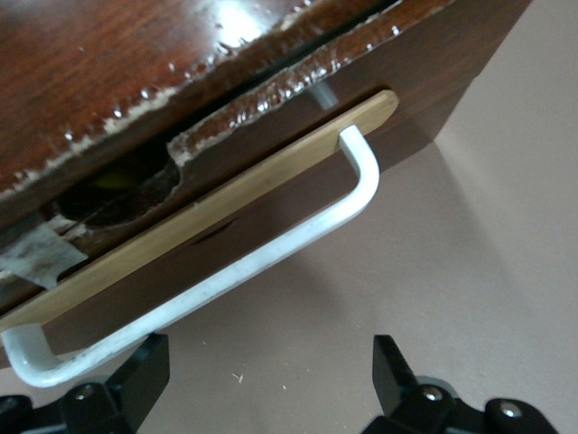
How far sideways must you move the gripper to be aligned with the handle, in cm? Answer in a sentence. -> I'd say 9.1 centimetres left.
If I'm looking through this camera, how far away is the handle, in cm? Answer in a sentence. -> The handle sits about 13.6 centimetres away.
